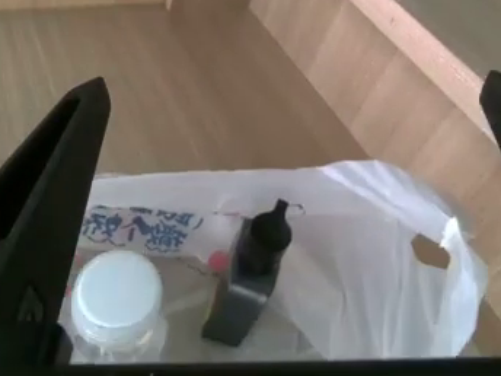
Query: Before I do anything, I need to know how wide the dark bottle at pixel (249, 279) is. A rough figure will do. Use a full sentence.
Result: The width of the dark bottle at pixel (249, 279) is 3 centimetres.
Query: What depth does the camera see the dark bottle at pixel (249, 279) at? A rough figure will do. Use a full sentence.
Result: The depth of the dark bottle at pixel (249, 279) is 34 centimetres.
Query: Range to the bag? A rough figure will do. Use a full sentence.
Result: The distance from the camera to the bag is 34 centimetres.
